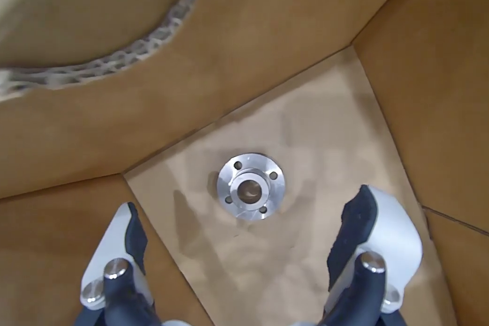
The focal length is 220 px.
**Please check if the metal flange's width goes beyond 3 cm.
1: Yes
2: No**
1

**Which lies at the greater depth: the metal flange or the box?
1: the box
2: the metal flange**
2

